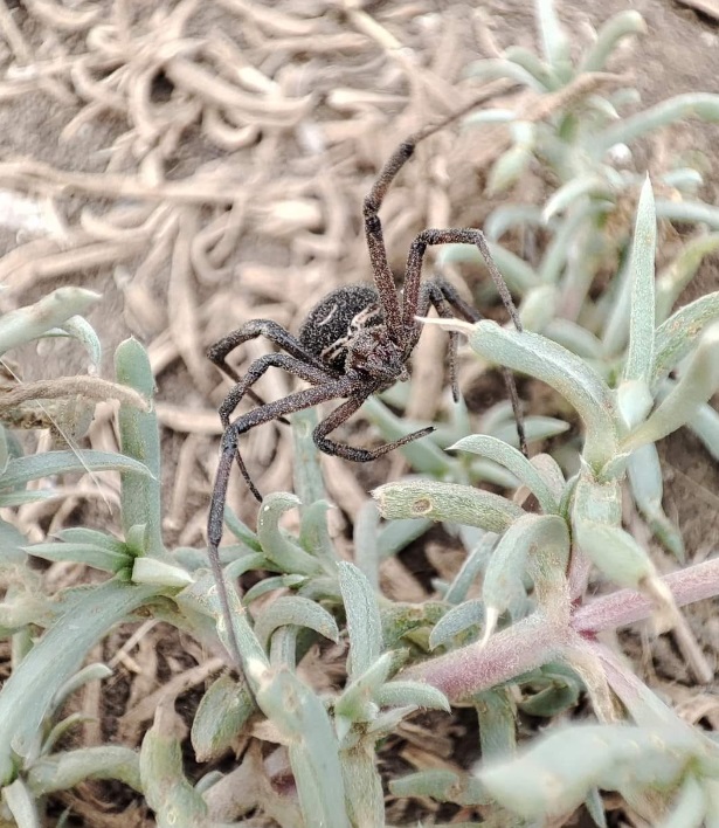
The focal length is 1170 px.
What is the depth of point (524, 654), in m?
0.122
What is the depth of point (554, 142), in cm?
16.9
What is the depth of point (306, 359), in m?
0.172
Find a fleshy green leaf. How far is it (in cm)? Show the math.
Pixel: (643, 292)
Edge pixels: (638, 379), (648, 178)
Size in the image = √((648 − 638)² + (379 − 178)²) = 201 px
Actual size ≈ 2.0 cm
Depth = focal length × actual size / size in the image = 1170 × 2.0 / 201 = 11.6 cm
